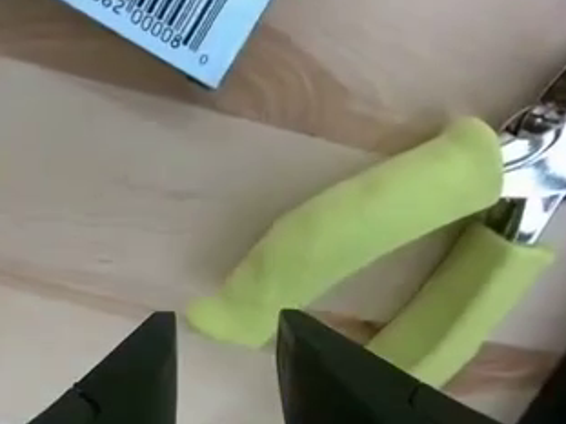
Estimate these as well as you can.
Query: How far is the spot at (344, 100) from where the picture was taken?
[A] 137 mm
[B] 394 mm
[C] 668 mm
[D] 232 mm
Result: [A]
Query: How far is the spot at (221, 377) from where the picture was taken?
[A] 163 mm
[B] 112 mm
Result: [A]
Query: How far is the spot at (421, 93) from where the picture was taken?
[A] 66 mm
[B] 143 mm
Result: [B]
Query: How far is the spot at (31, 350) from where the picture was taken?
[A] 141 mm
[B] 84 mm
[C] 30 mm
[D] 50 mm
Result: [A]
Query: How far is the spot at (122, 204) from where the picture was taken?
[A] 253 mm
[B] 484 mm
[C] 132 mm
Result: [C]
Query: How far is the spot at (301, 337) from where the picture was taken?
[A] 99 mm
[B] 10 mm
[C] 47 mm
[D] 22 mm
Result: [A]
